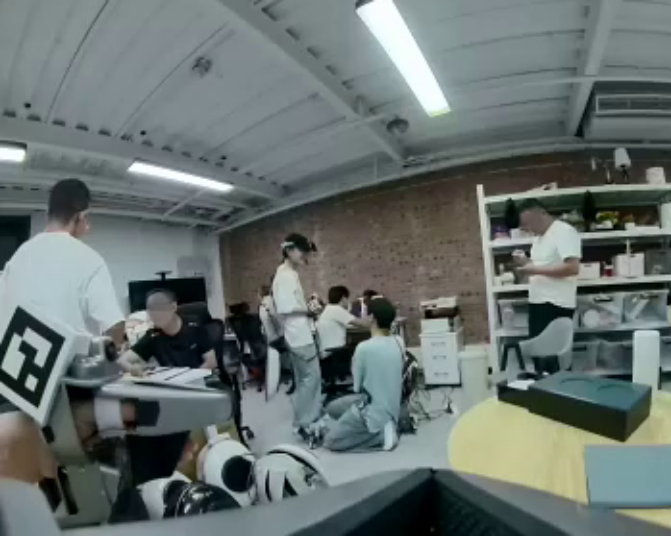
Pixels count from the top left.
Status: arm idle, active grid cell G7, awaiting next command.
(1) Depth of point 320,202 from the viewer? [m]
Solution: Point 320,202 sits about 4.43 metres away.
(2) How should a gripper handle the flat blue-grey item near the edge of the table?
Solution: Grip its edge gently; keep it level.
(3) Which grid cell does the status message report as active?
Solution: Grid cell G7
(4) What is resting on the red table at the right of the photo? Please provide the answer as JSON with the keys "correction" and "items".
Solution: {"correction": "The table is yellow, not red.", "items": ["dark box", "white cylindrical object", "flat blue-grey object"]}
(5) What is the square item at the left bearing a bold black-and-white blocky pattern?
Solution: It is a fiducial marker, of the kind used for visual tracking.
